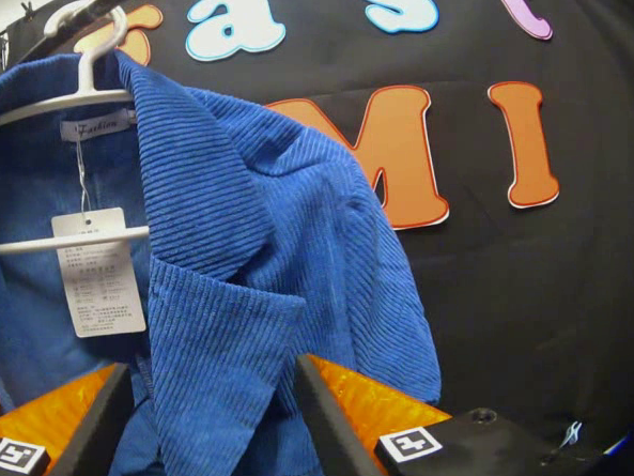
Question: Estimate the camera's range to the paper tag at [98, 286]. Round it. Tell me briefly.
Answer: Close to 0.18 m.

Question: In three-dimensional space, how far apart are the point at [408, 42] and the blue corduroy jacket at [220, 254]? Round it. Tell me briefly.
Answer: The distance is about 0.73 m.

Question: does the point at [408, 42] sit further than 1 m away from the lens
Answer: no

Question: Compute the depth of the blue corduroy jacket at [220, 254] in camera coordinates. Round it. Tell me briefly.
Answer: Roughly 0.17 m from the viewpoint.

